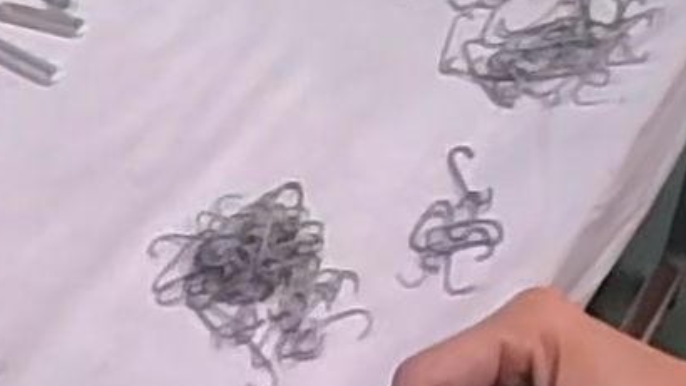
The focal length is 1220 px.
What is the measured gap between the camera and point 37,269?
62.8 centimetres

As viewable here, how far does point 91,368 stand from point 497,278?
0.669 ft

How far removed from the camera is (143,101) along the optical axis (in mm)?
683

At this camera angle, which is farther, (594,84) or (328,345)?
(594,84)

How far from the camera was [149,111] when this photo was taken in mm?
679

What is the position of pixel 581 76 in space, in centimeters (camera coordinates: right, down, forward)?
(13.2, -6.5, 67.6)

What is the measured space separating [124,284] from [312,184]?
0.110 m

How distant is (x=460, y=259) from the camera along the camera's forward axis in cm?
61.6

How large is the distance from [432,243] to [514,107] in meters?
0.098

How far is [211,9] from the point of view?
717 mm

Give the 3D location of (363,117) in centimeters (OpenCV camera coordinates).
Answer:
(1.1, -4.1, 66.6)

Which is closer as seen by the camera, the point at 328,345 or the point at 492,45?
the point at 328,345

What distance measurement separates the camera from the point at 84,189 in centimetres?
65.1

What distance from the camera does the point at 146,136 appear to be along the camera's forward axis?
67.1cm

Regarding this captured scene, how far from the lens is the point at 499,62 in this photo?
68.3 centimetres

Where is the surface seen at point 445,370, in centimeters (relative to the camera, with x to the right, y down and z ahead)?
(2.9, 5.0, 35.2)

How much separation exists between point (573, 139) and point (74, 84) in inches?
11.07

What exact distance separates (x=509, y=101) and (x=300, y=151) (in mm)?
119

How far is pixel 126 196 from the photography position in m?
0.647

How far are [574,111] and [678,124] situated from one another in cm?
6.2

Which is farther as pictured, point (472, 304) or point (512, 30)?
point (512, 30)
